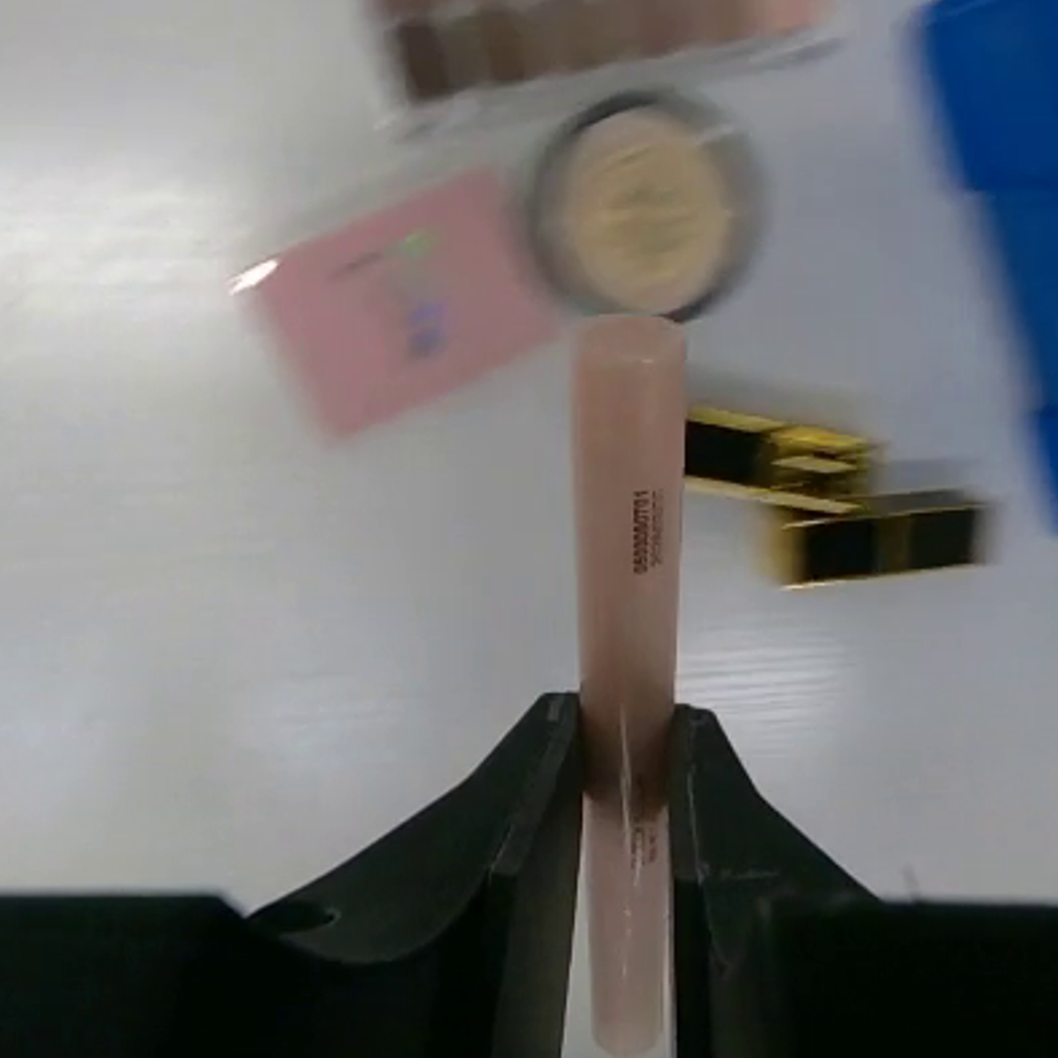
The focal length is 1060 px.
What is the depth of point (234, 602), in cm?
30.8
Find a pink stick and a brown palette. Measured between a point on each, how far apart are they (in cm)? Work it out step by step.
Pink stick: at (627, 559), depth: about 12.2 cm
Brown palette: at (597, 6), depth: about 28.4 cm
Difference in the image plane: about 15.8 cm
Depth difference = 28.4 - 12.2 = 16.2 cm
Distance = sqrt(difference in the image plane^2 + depth difference^2) = sqrt(15.8^2 + 16.2^2) = 22.6 cm
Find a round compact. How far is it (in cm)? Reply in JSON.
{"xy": [645, 208], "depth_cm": 28.5}
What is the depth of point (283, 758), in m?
0.327
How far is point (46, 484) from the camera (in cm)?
28.3
